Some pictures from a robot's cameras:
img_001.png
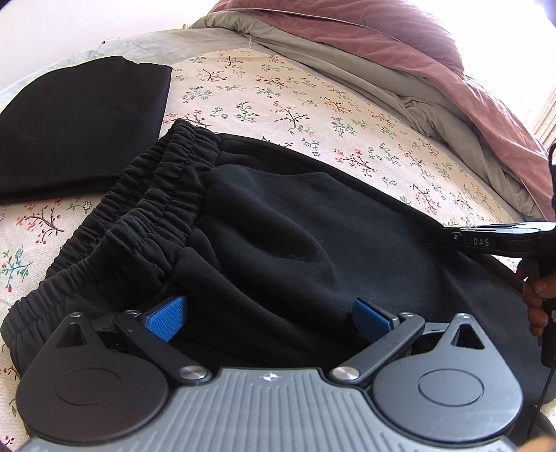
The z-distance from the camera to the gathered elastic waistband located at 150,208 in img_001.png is 6.4 in.
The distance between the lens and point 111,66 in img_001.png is 11.2 in.
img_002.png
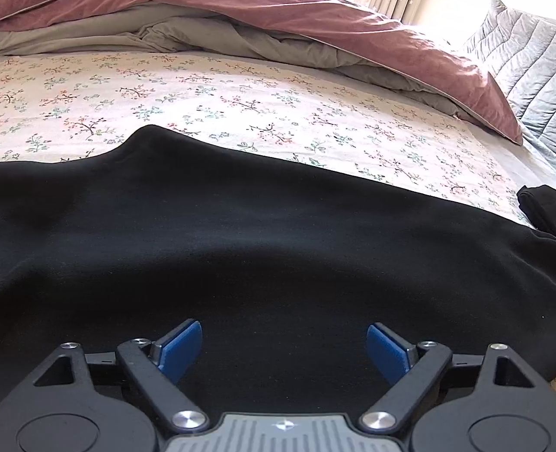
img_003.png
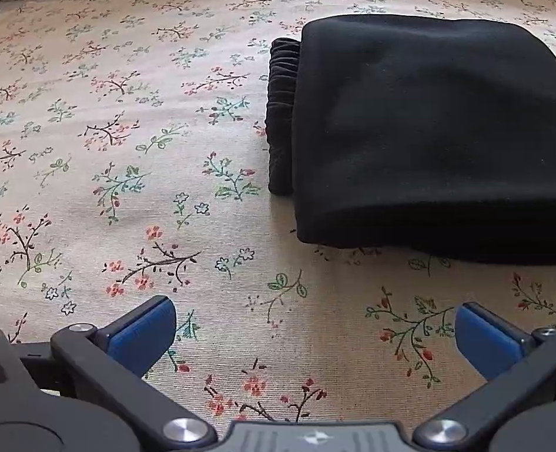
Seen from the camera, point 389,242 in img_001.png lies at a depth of 9.0 in.
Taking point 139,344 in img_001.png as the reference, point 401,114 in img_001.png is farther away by 16.0 in.
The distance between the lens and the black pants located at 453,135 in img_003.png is 8.7 in.
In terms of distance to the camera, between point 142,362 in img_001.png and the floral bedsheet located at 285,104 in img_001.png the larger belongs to the floral bedsheet located at 285,104 in img_001.png.
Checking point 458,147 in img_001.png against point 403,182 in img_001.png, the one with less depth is point 403,182 in img_001.png.
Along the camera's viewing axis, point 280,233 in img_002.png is 9.2 in out.
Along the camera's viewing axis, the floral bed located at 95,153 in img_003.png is 12.7 in out.
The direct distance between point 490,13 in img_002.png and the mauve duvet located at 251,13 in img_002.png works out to 60.2 in.
